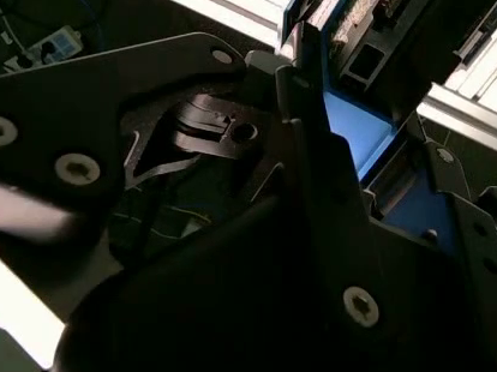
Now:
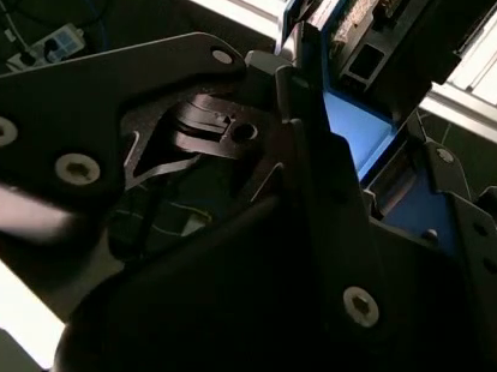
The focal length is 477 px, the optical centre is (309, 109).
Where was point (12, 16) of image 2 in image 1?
[9, 18]
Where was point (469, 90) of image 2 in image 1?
[475, 99]
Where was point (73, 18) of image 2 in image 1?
[71, 20]
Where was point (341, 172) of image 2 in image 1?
on the gripper
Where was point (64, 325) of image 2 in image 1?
on the gripper
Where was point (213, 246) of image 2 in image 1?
on the gripper
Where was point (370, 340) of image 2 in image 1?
on the gripper
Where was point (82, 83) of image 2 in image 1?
on the gripper
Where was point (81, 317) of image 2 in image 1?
on the gripper
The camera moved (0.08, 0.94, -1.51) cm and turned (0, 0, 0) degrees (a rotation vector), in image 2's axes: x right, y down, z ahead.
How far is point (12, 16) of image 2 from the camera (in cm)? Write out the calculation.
Same point in image 1: (9, 18)
Lens distortion: small
Corrected for the turn = (9, 18) rotated by (0, 0, 0) degrees = (9, 18)
Shift in x = 9 - 12 = -3 px, too small to triangulate
Estimated depth ≈ 127.2 cm
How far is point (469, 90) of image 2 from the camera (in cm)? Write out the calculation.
Same point in image 1: (475, 99)
Lens distortion: small
Corrected for the turn = (475, 99) rotated by (0, 0, 0) degrees = (475, 99)
Shift in y = 99 - 90 = 9 px, too small to triangulate
Estimated depth ≈ 47.2 cm
